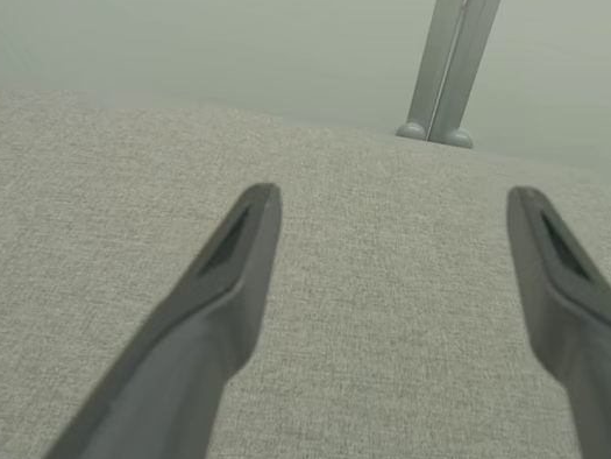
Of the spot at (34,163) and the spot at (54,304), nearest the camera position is the spot at (54,304).
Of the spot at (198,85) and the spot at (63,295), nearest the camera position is the spot at (63,295).
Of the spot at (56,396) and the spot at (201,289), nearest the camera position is the spot at (201,289).
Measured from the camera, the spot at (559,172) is 417 mm away.
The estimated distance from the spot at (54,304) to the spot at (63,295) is 6 mm.
